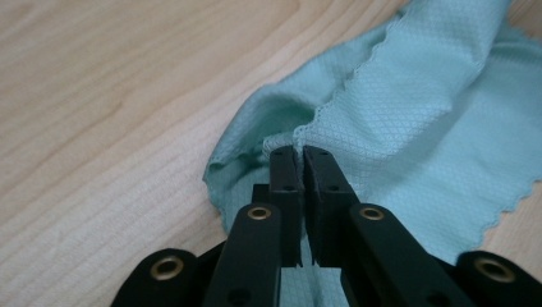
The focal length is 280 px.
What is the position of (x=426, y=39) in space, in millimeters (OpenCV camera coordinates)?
(77, -57, 136)

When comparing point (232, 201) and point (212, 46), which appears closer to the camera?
point (232, 201)

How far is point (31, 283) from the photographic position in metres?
0.108

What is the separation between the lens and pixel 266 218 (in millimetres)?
69

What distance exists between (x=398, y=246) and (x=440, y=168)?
0.091 meters

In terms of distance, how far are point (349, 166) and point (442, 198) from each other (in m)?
0.053

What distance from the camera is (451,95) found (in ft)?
0.396

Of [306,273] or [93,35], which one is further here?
[93,35]

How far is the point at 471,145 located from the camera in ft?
0.460

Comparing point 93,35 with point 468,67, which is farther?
point 93,35

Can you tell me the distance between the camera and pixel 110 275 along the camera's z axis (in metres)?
0.111

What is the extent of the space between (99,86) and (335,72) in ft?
0.417

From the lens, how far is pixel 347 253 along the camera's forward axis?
7.2 centimetres

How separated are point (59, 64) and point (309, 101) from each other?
0.139 meters

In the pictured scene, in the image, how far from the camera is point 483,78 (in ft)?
0.538

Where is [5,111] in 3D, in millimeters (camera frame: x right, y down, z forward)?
(-131, -21, 137)

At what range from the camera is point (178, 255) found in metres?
0.062

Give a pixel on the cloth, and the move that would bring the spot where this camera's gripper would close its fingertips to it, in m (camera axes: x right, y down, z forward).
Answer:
(408, 109), offset (0.045, -0.025, -0.004)
